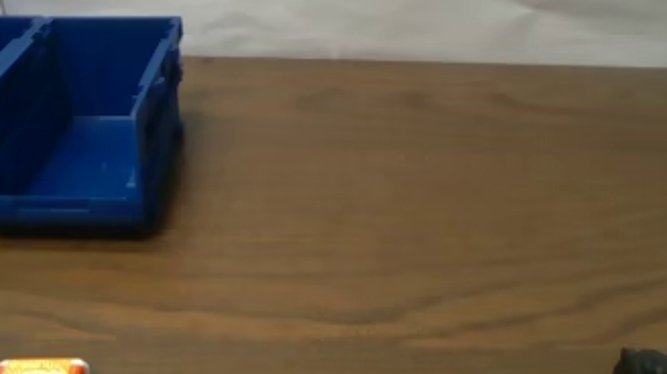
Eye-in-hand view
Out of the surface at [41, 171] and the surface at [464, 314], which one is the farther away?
surface at [41, 171]

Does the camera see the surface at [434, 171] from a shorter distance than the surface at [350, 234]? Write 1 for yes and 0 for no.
0

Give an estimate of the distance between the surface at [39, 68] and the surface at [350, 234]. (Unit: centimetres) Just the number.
22.9

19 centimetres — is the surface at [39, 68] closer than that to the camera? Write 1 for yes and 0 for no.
0

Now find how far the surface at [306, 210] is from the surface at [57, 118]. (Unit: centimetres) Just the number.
19.1

